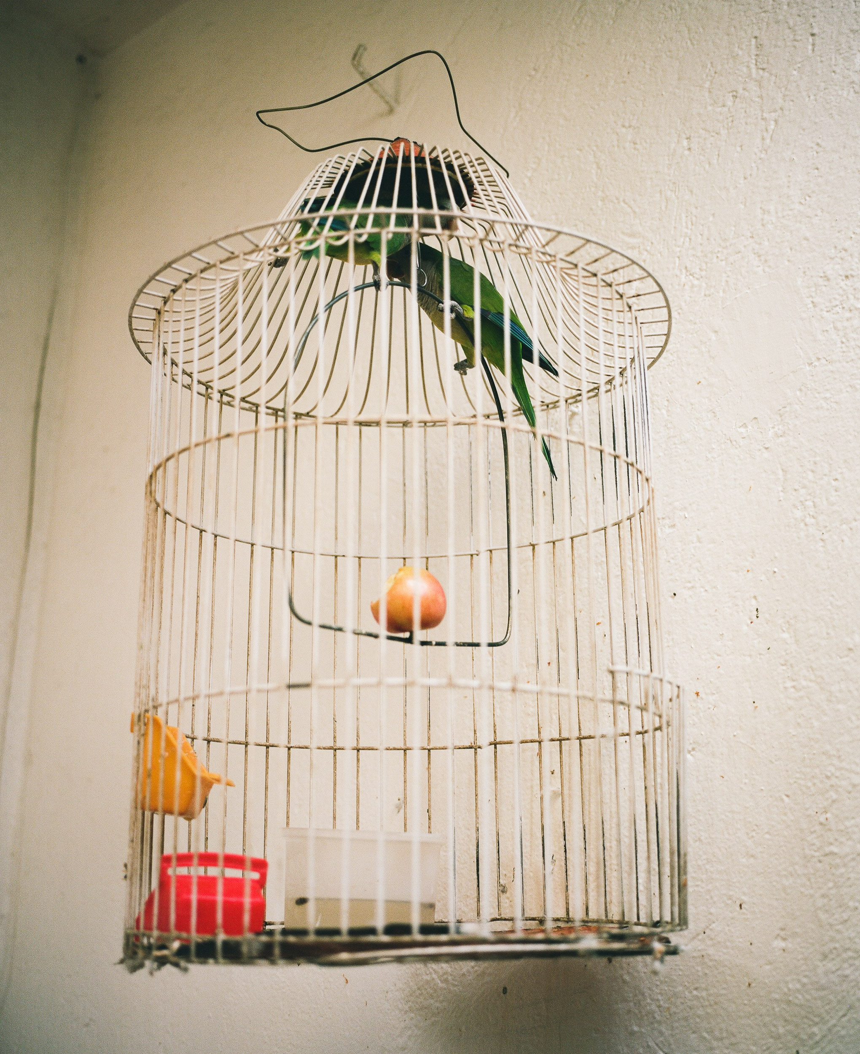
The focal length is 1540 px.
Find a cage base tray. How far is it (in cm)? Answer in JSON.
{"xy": [401, 945], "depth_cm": 101.2}
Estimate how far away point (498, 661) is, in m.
1.406
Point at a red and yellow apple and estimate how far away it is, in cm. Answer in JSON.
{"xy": [406, 601], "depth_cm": 116.0}
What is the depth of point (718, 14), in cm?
138.3
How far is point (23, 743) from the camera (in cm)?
168.7
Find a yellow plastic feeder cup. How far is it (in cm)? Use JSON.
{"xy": [167, 764], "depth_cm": 111.7}
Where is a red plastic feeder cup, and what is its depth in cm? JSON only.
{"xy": [208, 896], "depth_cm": 106.1}
